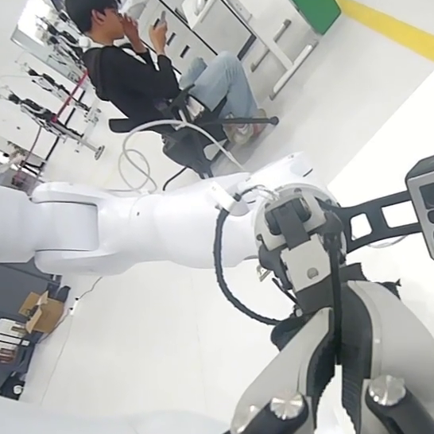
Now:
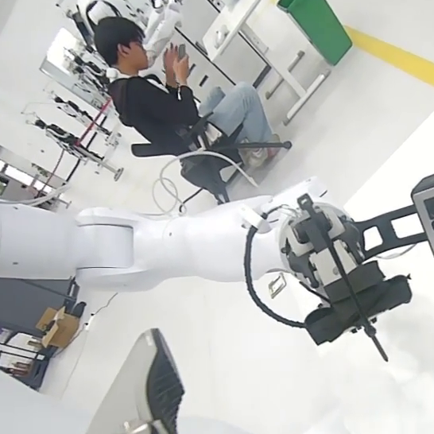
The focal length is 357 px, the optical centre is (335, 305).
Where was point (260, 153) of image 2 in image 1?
[245, 130]
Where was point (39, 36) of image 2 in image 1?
[8, 2]
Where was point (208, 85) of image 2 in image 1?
[189, 56]
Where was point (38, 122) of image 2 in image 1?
[12, 96]
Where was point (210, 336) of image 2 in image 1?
[198, 321]
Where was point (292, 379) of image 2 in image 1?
hidden
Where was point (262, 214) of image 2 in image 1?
[235, 195]
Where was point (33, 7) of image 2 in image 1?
out of view
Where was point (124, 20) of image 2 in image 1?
out of view
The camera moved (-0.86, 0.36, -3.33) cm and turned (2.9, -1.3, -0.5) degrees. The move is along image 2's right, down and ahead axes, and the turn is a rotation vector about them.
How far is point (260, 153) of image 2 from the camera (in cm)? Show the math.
In image 1: (245, 130)
Lens distortion: small
Without the rotation = (245, 130) rotated by (-2.9, 1.3, 0.5) degrees = (257, 152)
Shift in x = 257 - 260 = -3 px, too small to triangulate
Estimated depth ≈ 247.3 cm
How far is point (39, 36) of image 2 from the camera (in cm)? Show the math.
In image 1: (8, 2)
Lens distortion: small
Without the rotation = (8, 2) rotated by (-2.9, 1.3, 0.5) degrees = (37, 35)
Shift in x = 37 - 39 = -2 px, too small to triangulate
Estimated depth ≈ 462.2 cm
